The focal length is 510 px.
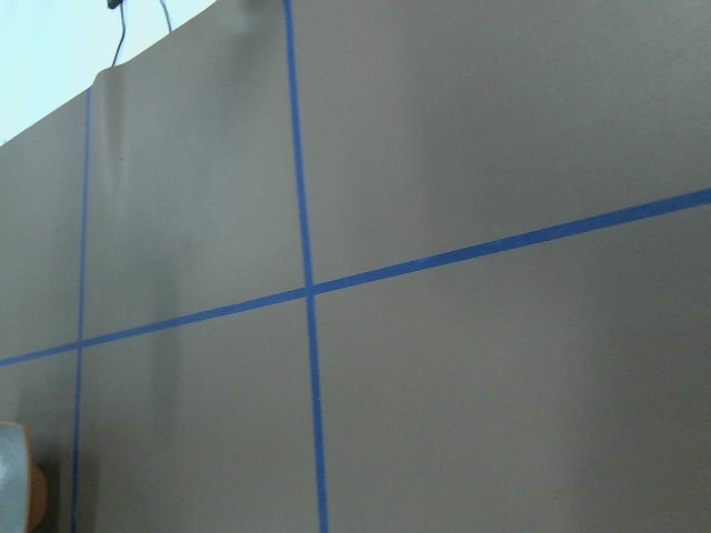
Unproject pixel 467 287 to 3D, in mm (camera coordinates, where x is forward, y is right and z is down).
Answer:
(426, 93, 19)

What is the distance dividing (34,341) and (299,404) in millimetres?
511

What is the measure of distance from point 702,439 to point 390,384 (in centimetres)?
22.8

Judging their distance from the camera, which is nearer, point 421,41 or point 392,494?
point 392,494

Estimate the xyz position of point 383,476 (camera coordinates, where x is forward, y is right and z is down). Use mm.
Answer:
(440, 24, 183)

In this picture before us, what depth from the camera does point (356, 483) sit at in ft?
1.485

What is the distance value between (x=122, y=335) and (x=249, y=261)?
230 millimetres

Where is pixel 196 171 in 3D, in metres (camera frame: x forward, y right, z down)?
(0.632, -0.197, -0.115)

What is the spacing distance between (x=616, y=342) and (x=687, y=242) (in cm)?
8.3

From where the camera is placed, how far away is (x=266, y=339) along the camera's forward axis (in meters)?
0.533

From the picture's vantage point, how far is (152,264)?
650mm

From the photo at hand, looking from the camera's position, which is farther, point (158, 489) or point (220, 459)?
point (158, 489)

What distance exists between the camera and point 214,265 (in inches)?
23.22

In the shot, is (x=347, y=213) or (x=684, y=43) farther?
(x=347, y=213)

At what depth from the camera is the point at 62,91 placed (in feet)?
3.480

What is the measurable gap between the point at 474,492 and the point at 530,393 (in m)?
0.089

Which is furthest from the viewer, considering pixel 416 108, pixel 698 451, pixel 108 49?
pixel 108 49

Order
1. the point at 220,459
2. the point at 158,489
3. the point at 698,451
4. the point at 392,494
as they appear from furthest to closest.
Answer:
the point at 158,489, the point at 220,459, the point at 392,494, the point at 698,451

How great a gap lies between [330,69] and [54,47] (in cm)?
89.2

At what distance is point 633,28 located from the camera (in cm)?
38.6

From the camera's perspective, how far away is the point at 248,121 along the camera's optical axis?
1.954ft

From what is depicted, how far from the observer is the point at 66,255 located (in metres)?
0.762

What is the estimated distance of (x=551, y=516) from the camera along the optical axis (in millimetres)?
367
